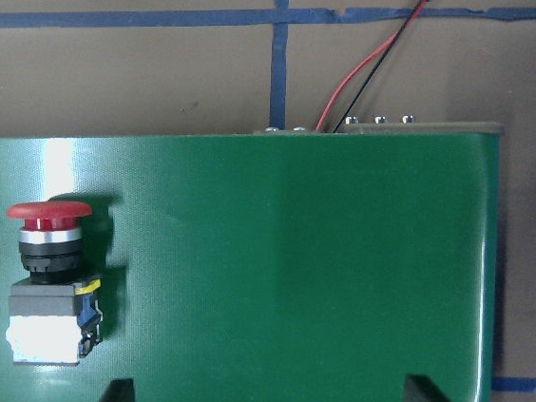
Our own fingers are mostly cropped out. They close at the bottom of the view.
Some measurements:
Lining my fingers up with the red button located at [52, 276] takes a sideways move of 102 mm left.
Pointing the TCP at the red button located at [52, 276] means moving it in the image up.
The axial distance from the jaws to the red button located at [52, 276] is 60 mm.
